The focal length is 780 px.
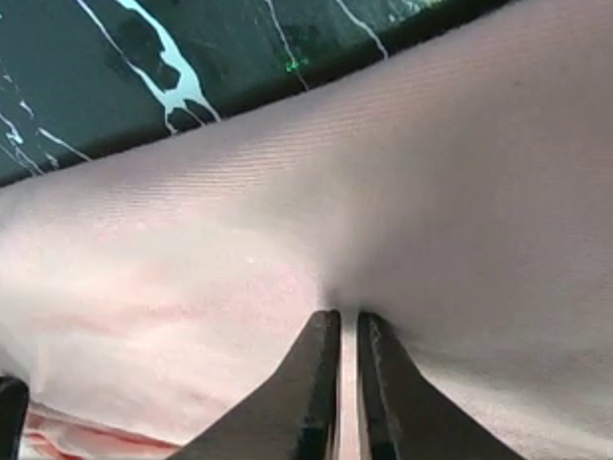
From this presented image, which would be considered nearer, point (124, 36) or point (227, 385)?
point (124, 36)

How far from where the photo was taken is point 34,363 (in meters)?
0.31

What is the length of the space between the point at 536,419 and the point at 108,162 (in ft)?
0.33

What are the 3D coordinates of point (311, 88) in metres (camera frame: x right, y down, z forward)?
(0.001, -0.021, 0.115)

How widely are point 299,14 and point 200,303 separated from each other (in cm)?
9.0

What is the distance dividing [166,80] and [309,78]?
0.03m

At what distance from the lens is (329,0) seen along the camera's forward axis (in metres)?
0.10

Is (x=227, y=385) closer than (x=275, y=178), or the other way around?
(x=275, y=178)

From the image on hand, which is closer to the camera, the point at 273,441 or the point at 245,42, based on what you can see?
the point at 273,441

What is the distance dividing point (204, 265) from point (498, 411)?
6.7 centimetres

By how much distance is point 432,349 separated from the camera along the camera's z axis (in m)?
0.13

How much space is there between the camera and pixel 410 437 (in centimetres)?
8.6

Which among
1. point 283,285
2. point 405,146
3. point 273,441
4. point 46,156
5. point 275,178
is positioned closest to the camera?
point 273,441

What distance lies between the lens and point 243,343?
0.592ft

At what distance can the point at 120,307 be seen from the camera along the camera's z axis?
0.21 metres

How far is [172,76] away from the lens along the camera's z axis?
0.440 ft

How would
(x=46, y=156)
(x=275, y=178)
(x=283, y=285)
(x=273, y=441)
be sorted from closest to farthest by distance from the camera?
(x=273, y=441) → (x=275, y=178) → (x=283, y=285) → (x=46, y=156)

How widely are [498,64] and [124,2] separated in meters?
0.07

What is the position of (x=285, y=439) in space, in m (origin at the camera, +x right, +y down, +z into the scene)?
(-0.002, 0.023, 0.086)

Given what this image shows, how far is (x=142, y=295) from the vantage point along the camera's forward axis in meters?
0.20

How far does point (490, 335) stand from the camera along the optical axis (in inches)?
4.81

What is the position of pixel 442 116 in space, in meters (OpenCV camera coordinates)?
(0.017, -0.015, 0.099)

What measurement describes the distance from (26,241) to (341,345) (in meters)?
0.12
